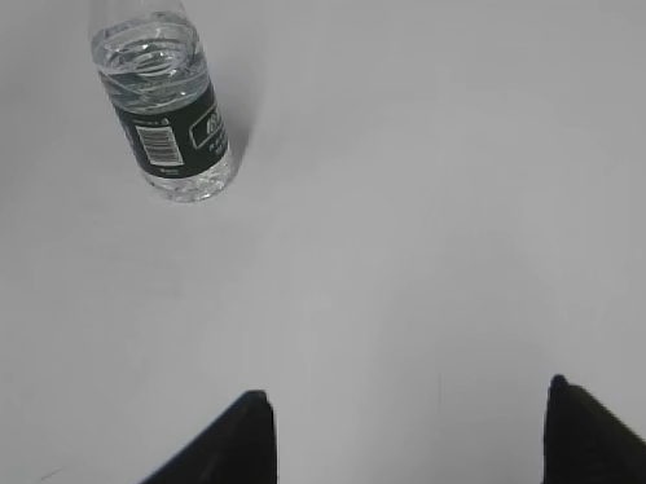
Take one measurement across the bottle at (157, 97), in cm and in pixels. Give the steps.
Actual size: about 5.8 cm
Endpoints: (114, 110), (211, 81)
Apparent size = sqrt((211 - 114)^2 + (110 - 81)^2) = 101 px
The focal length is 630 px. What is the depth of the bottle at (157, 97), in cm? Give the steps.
Depth = focal length * actual size / apparent size = 630 * 5.8 / 101 = 36.2 cm
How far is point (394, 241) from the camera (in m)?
0.429
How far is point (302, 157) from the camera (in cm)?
47.2
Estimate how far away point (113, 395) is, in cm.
35.6
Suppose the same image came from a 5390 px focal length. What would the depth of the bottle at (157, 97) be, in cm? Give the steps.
Depth = focal length * actual size / apparent size = 5390 * 5.8 / 101 = 309.5 cm
